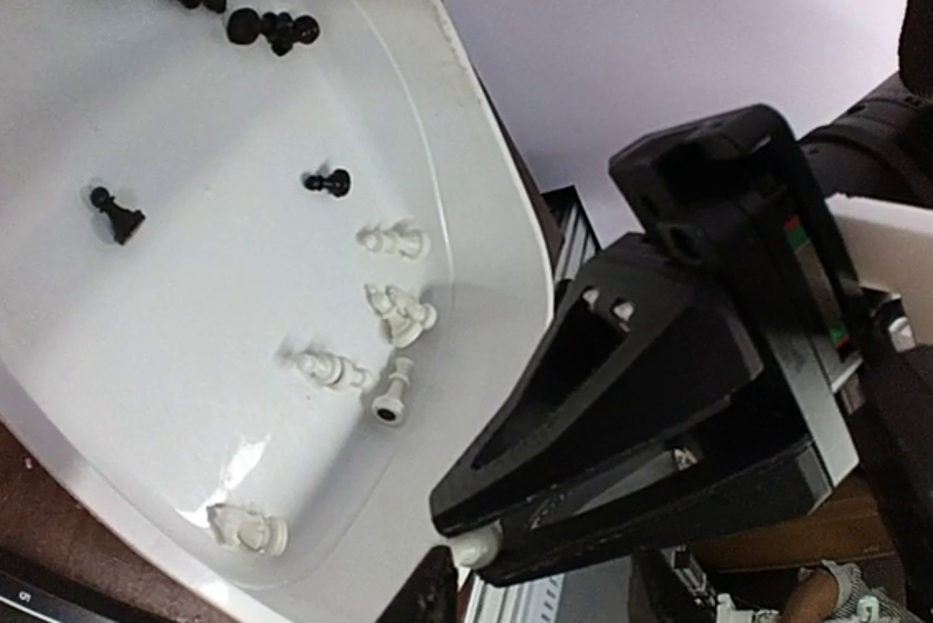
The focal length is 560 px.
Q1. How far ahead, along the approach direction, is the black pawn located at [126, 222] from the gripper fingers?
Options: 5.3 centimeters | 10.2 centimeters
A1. 10.2 centimeters

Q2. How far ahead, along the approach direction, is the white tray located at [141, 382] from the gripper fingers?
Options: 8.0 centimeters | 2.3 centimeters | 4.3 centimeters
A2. 8.0 centimeters

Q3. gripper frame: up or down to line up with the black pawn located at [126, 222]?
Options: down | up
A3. up

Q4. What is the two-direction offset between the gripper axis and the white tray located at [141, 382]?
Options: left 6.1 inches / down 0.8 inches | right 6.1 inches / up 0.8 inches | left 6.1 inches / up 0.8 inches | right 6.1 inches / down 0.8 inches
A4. left 6.1 inches / down 0.8 inches

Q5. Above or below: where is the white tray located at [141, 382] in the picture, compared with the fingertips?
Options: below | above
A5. above

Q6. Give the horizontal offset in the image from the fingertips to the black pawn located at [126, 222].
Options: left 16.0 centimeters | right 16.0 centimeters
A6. left 16.0 centimeters

